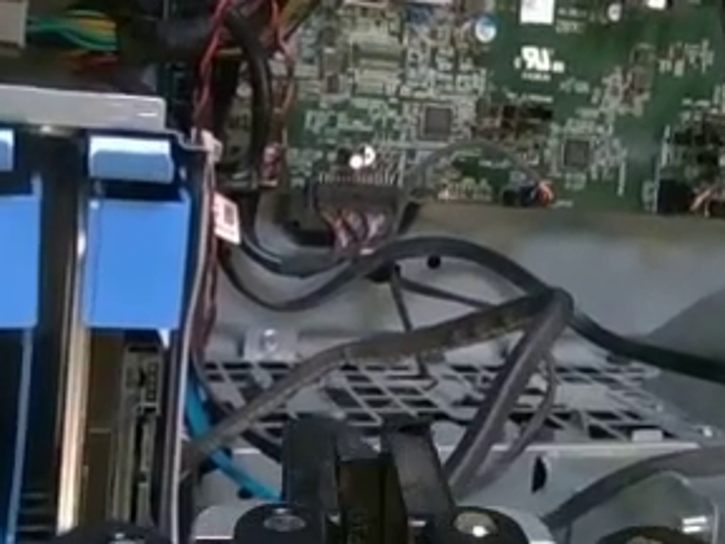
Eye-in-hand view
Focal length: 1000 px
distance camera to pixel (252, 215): 0.346 metres
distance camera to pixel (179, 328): 0.211 metres
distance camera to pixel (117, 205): 0.195 metres
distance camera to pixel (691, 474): 0.277 metres
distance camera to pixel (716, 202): 0.404 metres
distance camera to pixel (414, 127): 0.357 metres
